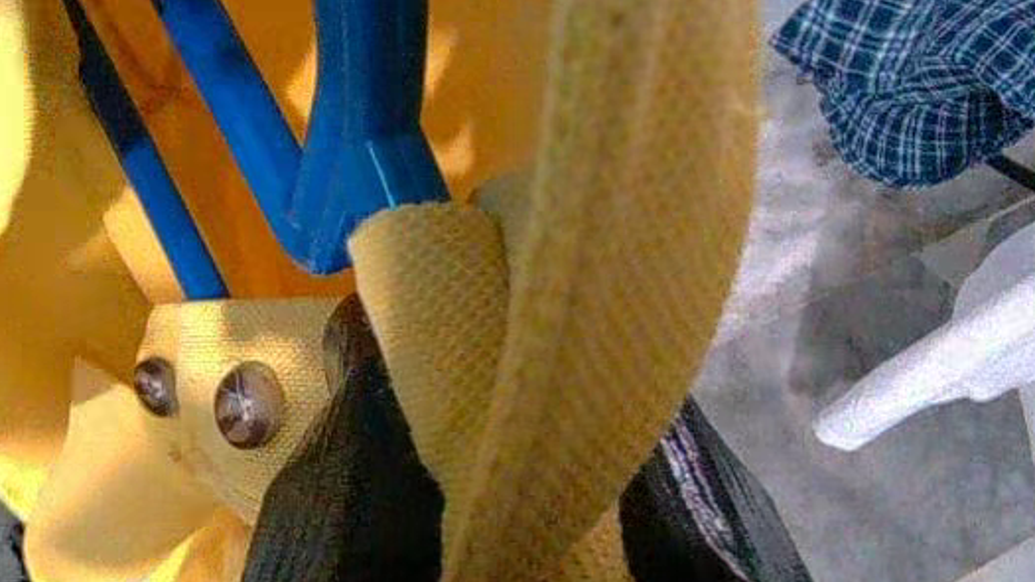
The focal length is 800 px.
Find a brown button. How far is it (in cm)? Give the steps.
Pixel: (247, 399)
Endpoints: (250, 362), (250, 446)
Apparent size = 446 - 362 = 84 px
True size ≈ 1.0 cm
Depth = focal length × true size / apparent size = 800 × 1.0 / 84 = 9.5 cm
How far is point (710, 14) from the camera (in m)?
0.061
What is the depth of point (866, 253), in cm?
91.4
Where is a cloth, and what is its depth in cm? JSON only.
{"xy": [939, 60], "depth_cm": 48.3}
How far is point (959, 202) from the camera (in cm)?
94.6
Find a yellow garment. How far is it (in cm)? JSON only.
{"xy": [545, 340], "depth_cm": 6.5}
